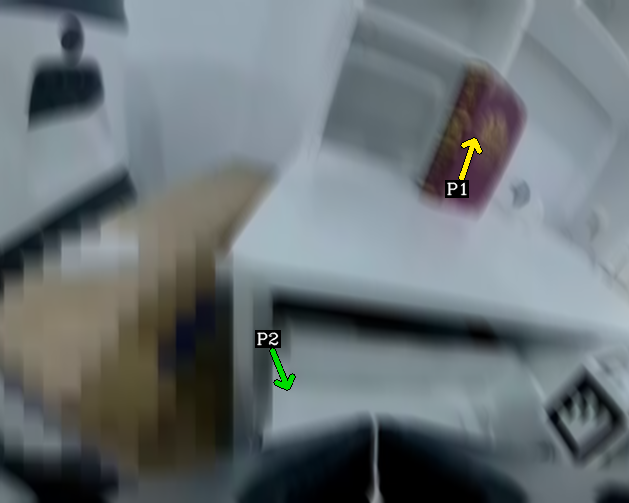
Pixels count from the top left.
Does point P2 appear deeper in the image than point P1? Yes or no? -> No.
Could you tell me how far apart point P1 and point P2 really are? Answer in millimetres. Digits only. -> 455
